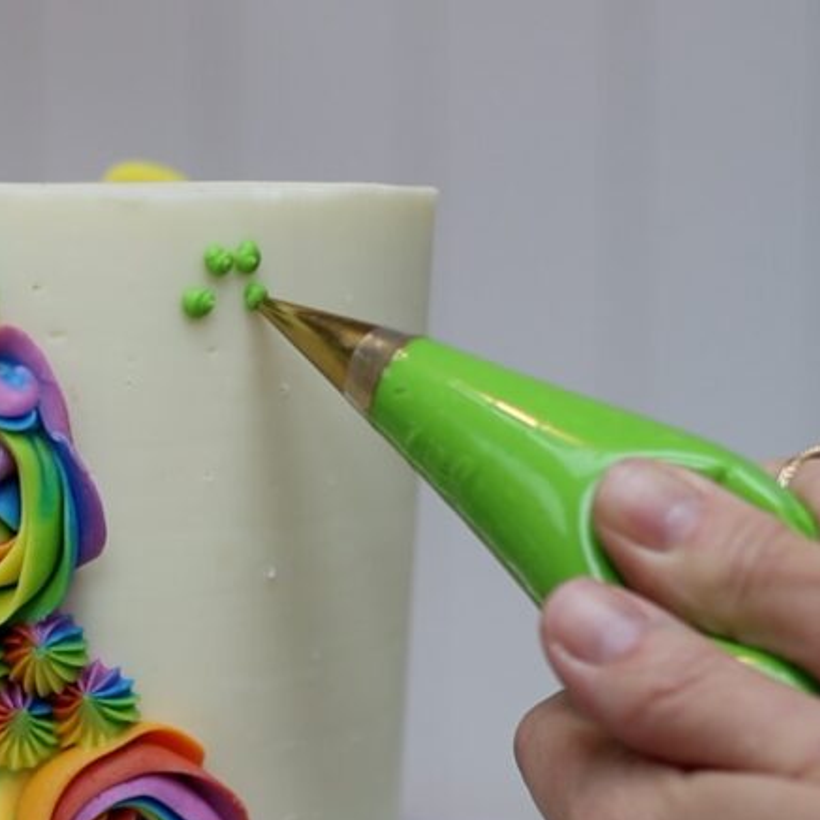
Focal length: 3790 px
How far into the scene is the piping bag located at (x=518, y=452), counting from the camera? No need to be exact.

About 60 cm from the camera.

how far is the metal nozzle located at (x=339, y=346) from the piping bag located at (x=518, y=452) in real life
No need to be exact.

Roughly 6 cm in a straight line.

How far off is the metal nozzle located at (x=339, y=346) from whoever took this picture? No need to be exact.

65 cm from the camera.

